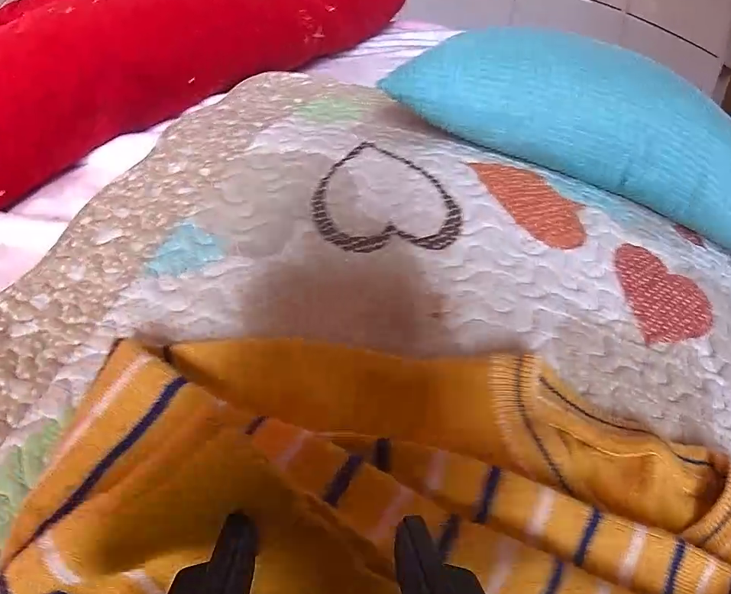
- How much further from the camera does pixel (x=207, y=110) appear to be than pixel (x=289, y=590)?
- 0.339 m
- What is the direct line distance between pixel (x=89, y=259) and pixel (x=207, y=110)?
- 0.248 m
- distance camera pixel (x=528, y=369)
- 0.207 m
